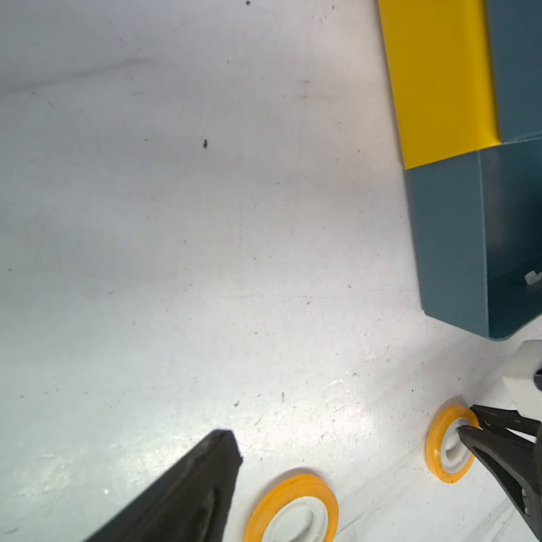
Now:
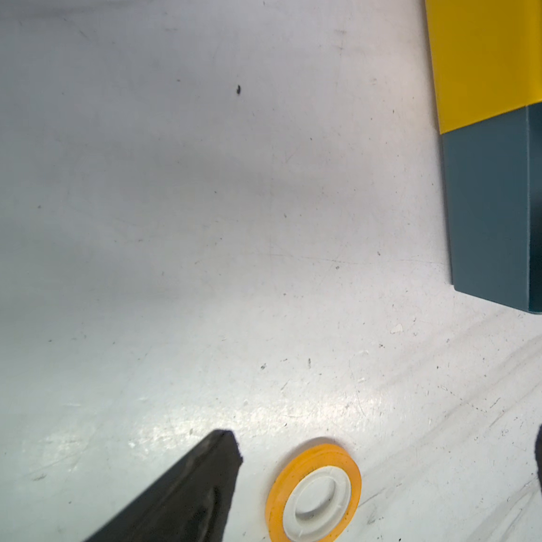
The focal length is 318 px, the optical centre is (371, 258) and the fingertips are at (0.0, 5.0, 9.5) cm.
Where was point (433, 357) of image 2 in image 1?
[408, 380]
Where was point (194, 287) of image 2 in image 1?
[165, 333]
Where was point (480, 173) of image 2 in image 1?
[442, 207]
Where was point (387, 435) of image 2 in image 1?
[364, 461]
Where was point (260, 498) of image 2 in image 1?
[237, 533]
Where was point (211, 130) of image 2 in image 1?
[179, 183]
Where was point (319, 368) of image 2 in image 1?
[293, 401]
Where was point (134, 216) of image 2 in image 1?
[104, 270]
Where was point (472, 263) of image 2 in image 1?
[439, 290]
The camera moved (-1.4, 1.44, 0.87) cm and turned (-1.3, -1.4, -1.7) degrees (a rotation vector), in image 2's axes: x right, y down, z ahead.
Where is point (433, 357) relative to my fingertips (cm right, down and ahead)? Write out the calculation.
Same point in image 1: (408, 380)
Lens distortion: small
Without the rotation = (408, 380) rotated by (1.3, 1.4, 1.7) degrees = (412, 373)
Disparity in x = 412 − 433 = -21 px
Pixels from centre = 412 − 371 = 41 px
Depth = (focal length × move right − pixels from centre × move ahead) / disparity = (318 × (-1.4) − 41 × 0.87) / (-21) = (-445.2 − 35.67) / (-21) = -480.87 / (-21) = 22.9 cm
Right of the camera ≈ 4.4 cm
Down from the camera ≈ 6.6 cm
From the fingertips = (right, down, depth) − fingertips = (4.4, 6.6, 22.9) − (0.0, 5.0, 9.5) = (4.4, 1.6, 13.4) cm
Between the fingers? no
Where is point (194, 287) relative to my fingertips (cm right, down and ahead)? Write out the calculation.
Same point in image 1: (165, 333)
Lens distortion: small
Without the rotation = (165, 333) rotated by (1.3, 1.4, 1.7) degrees = (175, 318)
Disparity in y = 318 − 287 = 31 px
Pixels from centre = 318 − 258 = 60 px
Depth = (focal length × move down − pixels from centre × move ahead) / disparity = (318 × 1.44 − 60 × 0.87) / 31 = (457.92 − 52.2) / 31 = 405.72 / 31 = 13.1 cm
Right of the camera = (x − centre x) × depth / focal length = (194 − 371) × 13.1 / 318 = -7.3 cm
Down from the camera = (y − centre y) × depth / focal length = (287 − 258) × 13.1 / 318 = 1.2 cm
From the fingertips = (right, down, depth) − fingertips = (-7.3, 1.2, 13.1) − (0.0, 5.0, 9.5) = (-7.3, -3.8, 3.6) cm
Between the fingers? no
